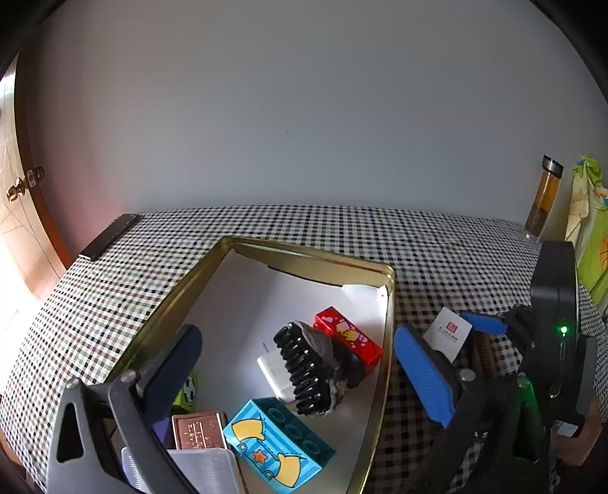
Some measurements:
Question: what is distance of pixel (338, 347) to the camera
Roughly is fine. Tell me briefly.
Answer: 6 inches from the camera.

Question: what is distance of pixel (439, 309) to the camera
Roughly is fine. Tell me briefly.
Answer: 9 inches from the camera.

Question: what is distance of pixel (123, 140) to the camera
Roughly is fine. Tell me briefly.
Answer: 14 inches from the camera.

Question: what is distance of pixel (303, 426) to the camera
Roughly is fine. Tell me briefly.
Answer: 5 inches from the camera.

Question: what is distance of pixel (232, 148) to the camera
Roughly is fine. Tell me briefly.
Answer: 15 inches from the camera.

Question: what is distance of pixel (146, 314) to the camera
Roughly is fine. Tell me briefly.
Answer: 9 inches from the camera.

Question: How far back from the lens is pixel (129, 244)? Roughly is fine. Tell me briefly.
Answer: Estimated at 14 inches.

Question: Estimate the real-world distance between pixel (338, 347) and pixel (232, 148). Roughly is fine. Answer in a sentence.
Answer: It's about 15 inches.

